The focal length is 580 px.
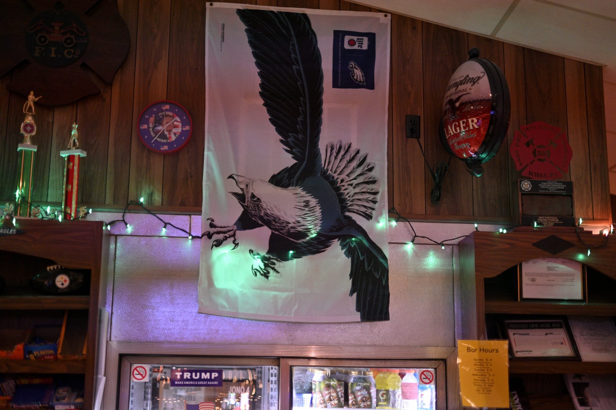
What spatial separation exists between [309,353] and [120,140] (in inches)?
55.8

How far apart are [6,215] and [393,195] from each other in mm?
1827

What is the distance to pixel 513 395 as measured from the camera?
276cm

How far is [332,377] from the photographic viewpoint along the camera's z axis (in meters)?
2.83

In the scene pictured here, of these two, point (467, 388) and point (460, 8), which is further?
point (460, 8)

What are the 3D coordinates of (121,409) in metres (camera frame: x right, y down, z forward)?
(-0.88, 0.96, 2.72)

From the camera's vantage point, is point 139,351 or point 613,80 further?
point 613,80

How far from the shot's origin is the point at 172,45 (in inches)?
119

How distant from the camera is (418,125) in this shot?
305cm

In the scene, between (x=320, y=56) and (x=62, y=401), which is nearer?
(x=62, y=401)

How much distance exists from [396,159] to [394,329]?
34.4 inches

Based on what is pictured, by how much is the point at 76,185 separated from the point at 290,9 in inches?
54.4

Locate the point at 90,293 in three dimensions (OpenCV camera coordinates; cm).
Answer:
(-95, 39, 251)

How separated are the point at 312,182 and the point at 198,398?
46.7 inches

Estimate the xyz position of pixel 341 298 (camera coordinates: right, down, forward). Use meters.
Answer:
(0.16, 0.45, 2.78)

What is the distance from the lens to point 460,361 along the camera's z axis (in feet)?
8.24

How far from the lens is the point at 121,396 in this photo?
2.73m

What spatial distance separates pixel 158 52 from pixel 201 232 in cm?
98

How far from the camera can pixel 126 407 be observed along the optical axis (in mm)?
2729

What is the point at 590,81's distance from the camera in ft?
10.4

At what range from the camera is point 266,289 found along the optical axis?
2756mm
